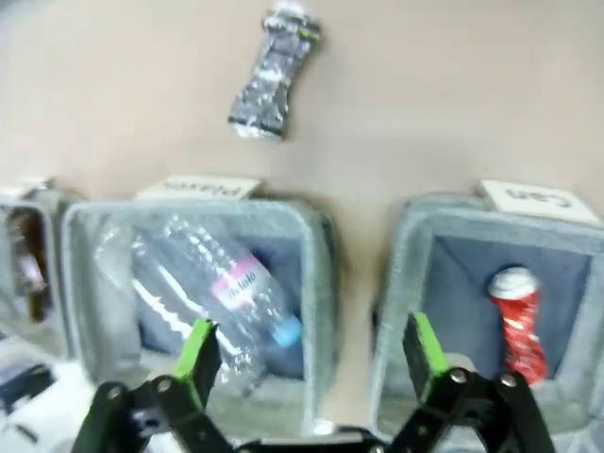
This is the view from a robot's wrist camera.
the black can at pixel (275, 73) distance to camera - 292 millimeters
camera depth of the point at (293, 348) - 371 millimeters
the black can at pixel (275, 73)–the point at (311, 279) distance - 189 millimeters
